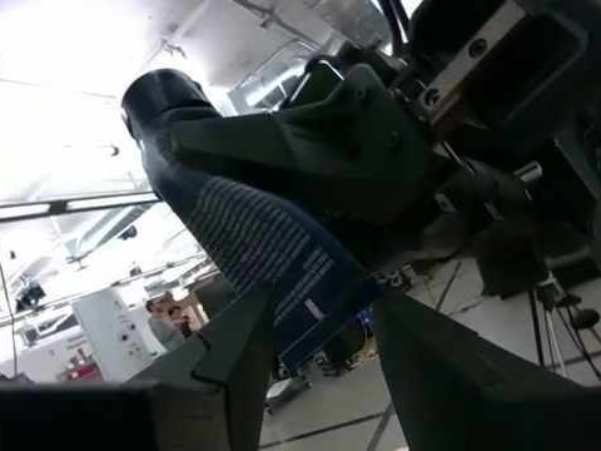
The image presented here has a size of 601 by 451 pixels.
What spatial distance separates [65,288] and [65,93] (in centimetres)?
236.8

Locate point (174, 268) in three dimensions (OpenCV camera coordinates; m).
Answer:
(-1.577, 0.541, 5.010)

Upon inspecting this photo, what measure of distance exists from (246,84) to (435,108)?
429.4cm

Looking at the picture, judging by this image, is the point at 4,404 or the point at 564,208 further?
the point at 564,208

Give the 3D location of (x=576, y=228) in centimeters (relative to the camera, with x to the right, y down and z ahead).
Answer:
(16.5, 0.2, 24.7)

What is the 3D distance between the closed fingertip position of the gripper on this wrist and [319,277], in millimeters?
7

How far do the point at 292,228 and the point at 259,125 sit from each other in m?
0.037

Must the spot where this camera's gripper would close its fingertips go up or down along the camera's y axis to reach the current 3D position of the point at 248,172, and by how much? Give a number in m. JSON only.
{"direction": "up", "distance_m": 0.037}

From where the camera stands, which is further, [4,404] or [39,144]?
[39,144]

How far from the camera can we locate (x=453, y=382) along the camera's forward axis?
65 millimetres

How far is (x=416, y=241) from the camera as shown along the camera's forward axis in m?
0.164

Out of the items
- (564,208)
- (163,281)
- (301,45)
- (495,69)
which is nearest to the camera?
(495,69)

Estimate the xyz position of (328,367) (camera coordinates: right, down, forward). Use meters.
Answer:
(0.293, 1.505, 4.287)

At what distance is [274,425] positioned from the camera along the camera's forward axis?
3.594m

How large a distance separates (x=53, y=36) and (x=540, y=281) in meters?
3.220

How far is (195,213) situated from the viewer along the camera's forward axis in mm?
129

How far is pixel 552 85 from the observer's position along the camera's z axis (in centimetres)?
12.5

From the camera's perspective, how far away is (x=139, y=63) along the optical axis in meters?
3.258

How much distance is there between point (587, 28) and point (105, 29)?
328.6 cm

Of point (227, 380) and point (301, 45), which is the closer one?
point (227, 380)

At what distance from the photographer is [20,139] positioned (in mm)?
3263

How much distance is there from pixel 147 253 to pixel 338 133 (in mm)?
5209

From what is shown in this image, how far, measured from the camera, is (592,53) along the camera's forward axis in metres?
0.117

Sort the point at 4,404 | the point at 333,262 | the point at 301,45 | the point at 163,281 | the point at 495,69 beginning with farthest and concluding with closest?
the point at 163,281 > the point at 301,45 > the point at 495,69 > the point at 333,262 > the point at 4,404

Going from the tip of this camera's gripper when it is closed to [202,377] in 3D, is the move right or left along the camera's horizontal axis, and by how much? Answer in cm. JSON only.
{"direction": "left", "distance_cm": 2.1}

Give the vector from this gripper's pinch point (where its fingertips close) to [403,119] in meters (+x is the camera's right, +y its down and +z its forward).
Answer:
(0.028, -0.055, 0.026)

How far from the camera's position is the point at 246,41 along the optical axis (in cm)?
362.6
